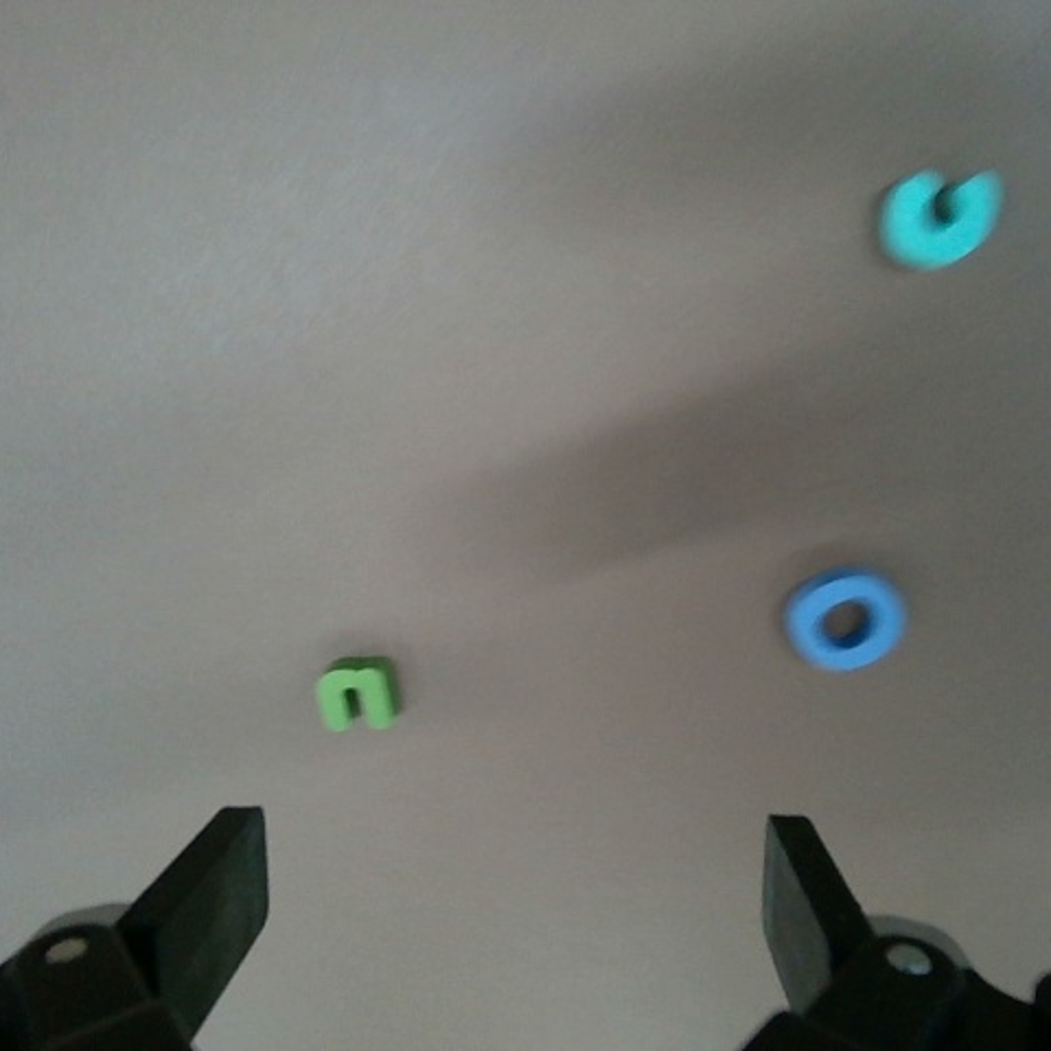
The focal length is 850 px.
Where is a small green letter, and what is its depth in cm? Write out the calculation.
Position in the image: (360, 693)
Edge pixels: (316, 695), (397, 691)
Size in the image = sqrt((397 - 316)^2 + (695 - 691)^2) = 81 px
True size ≈ 2.7 cm
Depth = focal length * true size / size in the image = 850 * 2.7 / 81 = 28.3 cm
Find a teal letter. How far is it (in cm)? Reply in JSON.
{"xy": [936, 215], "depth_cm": 22.1}
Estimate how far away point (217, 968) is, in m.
0.130
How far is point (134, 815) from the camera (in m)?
0.316
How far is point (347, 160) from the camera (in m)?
0.225
